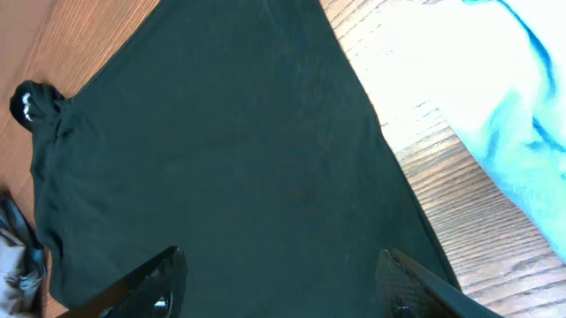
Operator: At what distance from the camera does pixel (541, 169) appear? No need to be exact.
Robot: Roughly 177 millimeters.
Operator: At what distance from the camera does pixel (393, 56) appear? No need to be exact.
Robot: Roughly 225 millimeters.
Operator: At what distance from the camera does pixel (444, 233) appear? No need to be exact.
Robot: Roughly 225 millimeters.
